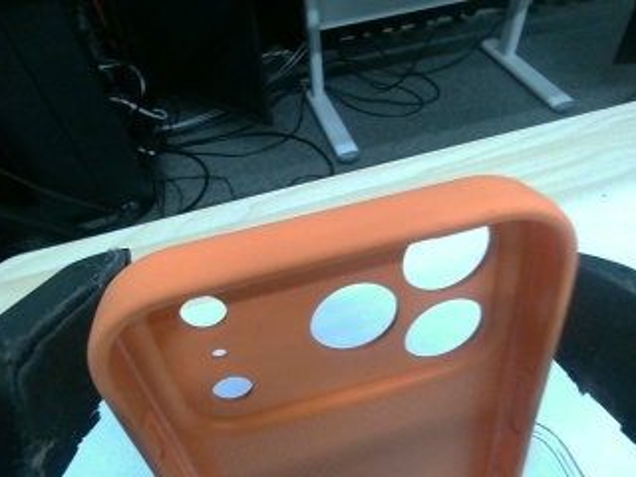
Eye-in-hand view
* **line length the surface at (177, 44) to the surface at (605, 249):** 1.28 meters.
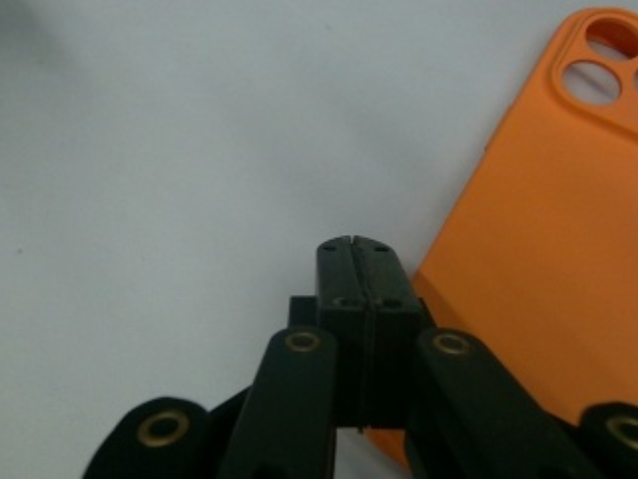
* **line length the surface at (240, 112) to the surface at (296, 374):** 0.11 meters.
